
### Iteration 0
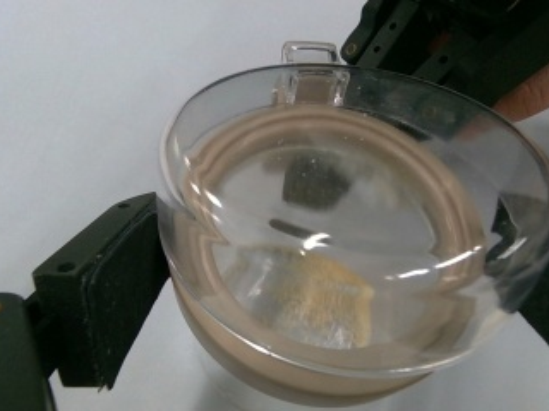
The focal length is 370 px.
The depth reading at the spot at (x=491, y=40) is 117 mm.
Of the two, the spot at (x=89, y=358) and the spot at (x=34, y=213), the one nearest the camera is the spot at (x=89, y=358).
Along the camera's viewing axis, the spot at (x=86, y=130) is 215 mm out.
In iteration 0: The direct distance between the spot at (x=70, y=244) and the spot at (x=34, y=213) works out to 134 mm.
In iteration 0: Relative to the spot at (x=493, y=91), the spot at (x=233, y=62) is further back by 137 mm.

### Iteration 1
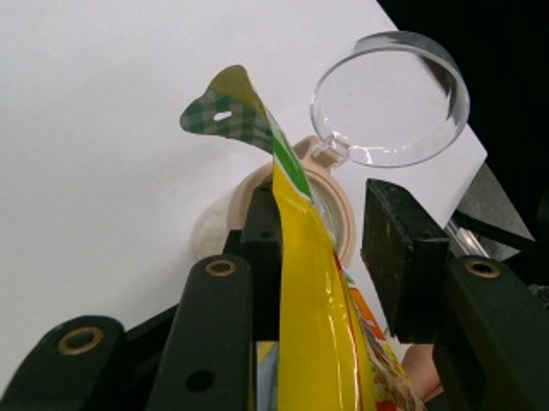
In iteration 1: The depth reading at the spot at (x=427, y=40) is 171 mm.
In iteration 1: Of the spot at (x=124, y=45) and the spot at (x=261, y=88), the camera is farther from the spot at (x=261, y=88).
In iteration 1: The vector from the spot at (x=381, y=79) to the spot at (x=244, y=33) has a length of 202 mm.
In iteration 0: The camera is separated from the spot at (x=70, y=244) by 75 mm.
